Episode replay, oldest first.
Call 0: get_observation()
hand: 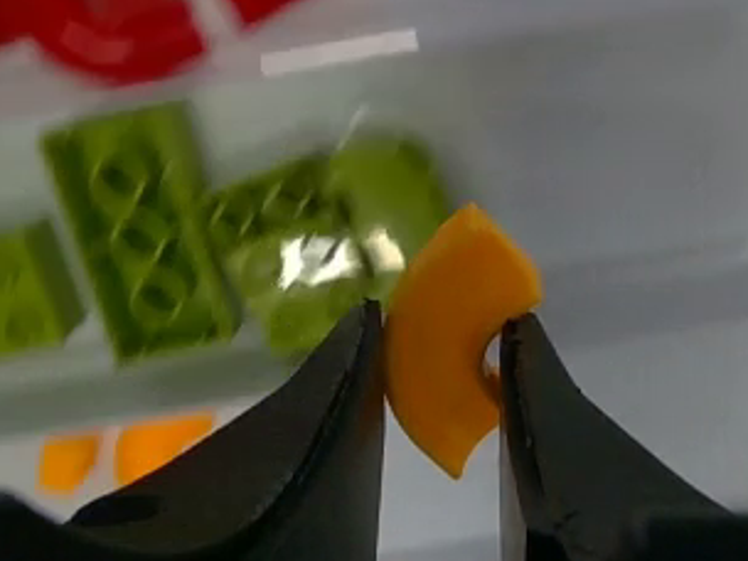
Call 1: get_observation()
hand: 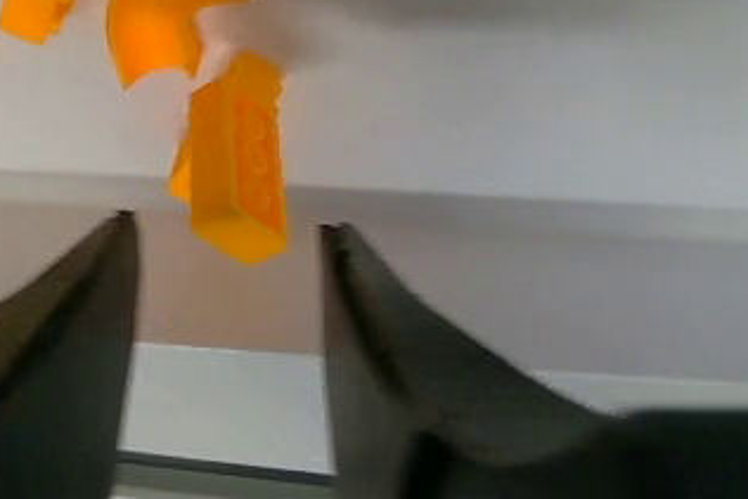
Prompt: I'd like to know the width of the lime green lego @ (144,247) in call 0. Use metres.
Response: I'd estimate 0.032m.

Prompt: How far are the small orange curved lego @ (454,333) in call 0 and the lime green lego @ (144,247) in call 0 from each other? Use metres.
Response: Roughly 0.134m.

